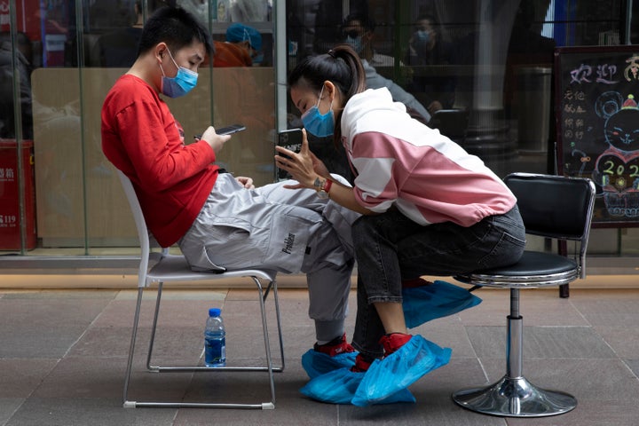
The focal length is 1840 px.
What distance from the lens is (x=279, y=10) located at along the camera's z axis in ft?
36.3

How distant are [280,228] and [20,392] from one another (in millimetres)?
1345

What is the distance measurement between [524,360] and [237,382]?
136cm

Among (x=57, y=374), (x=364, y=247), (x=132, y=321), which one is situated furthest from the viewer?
(x=132, y=321)

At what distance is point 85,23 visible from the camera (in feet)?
36.9

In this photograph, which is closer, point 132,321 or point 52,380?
point 52,380

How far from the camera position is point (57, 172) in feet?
38.1

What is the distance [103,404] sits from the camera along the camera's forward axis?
287 inches

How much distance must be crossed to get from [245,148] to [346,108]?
15.2 ft

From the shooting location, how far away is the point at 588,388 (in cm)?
757

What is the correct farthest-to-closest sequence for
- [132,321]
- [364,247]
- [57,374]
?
[132,321] → [57,374] → [364,247]

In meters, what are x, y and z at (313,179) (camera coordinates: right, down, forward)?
(-0.02, -0.12, 6.82)

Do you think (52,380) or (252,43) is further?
(252,43)

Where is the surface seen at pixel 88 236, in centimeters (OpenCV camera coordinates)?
(-146, 15, 1164)

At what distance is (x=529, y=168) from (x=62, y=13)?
3015mm

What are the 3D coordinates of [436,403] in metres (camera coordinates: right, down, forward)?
(0.46, 0.75, 7.24)

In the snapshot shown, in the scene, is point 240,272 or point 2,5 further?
point 2,5

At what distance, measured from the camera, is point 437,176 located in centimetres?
662

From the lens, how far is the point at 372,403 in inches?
272

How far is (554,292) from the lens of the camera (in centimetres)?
1102

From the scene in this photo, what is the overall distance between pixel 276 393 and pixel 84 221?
438 cm

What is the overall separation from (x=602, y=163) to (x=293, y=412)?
14.0 ft

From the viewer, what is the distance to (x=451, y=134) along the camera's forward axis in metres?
11.3
